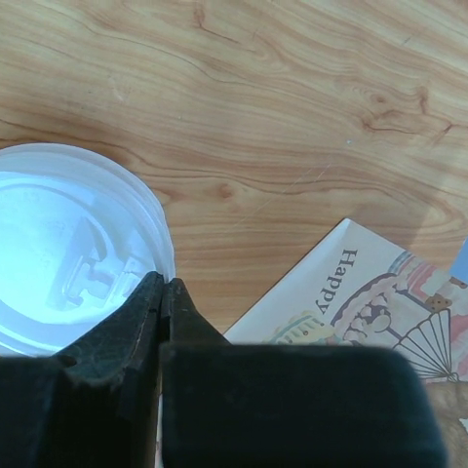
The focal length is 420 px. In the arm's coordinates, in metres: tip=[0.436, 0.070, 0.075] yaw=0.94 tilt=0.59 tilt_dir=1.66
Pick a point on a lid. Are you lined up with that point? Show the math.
Lid: pixel (24, 244)
Where the gripper would land: (151, 267)
Offset right in the image ≈ -0.040 m
Offset up in the image ≈ 0.006 m
Image right, in the arm's axes = (cos(yaw), sin(yaw)) = (cos(0.94), sin(0.94)) = (0.590, 0.808)
Image up, in the arm's axes = (-sin(yaw), cos(yaw)) = (-0.808, 0.590)
Move = offset right * image right + offset up * image up = -0.040 * (0.590, 0.808) + 0.006 * (-0.808, 0.590) = (-0.028, -0.029) m
Goal = tip + move = (0.436, 0.070) + (-0.028, -0.029) = (0.408, 0.041) m
Length of the move = sqrt((-0.028)^2 + (-0.029)^2) = 0.040 m
Lined up (within 0.02 m)? 0.040 >= 0.02, so no
